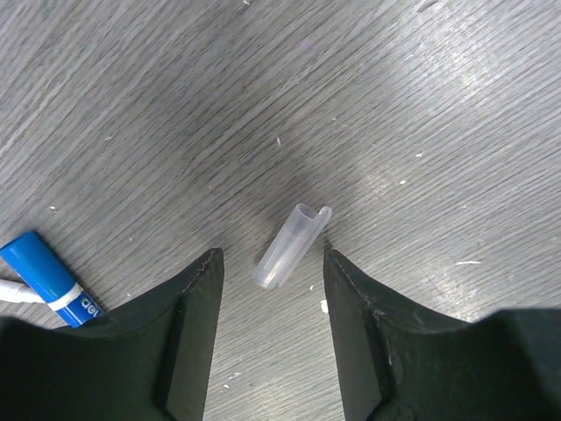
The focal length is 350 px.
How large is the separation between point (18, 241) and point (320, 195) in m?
0.128

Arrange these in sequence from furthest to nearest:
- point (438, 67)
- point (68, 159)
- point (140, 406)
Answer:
point (68, 159), point (438, 67), point (140, 406)

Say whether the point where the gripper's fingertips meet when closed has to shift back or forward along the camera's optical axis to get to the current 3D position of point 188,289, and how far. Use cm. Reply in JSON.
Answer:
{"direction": "back", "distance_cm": 5.1}

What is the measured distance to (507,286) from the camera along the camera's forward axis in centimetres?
15.4

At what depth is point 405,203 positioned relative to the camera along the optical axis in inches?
5.45

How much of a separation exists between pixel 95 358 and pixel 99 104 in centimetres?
10.7

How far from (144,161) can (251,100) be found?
49 mm

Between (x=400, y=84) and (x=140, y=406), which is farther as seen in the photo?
(x=400, y=84)

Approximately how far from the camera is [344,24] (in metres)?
0.111

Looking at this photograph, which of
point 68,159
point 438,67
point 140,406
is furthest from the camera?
point 68,159

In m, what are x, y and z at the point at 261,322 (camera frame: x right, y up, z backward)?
(-0.007, -0.054, -0.171)

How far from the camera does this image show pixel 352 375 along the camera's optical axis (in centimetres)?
9.2

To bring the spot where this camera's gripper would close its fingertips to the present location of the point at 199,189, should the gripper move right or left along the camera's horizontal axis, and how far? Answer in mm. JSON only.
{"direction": "left", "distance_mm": 29}

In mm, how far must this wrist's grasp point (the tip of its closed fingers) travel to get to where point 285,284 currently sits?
19

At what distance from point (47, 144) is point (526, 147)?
183 millimetres

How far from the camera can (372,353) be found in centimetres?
7.2

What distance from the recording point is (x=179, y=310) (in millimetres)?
86

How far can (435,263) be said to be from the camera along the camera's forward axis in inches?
5.92

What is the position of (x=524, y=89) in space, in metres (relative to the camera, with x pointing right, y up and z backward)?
(0.085, 0.043, -0.117)

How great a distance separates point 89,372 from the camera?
5.1 cm

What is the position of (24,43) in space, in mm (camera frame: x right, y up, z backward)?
(-88, 59, -118)

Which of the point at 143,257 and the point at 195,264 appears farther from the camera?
the point at 143,257

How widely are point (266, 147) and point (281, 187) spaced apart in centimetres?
1.7

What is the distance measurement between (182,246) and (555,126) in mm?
152

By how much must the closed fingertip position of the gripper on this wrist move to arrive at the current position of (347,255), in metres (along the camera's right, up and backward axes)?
(0.034, 0.000, -0.002)

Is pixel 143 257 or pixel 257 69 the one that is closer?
pixel 257 69

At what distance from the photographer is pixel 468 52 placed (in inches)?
4.43
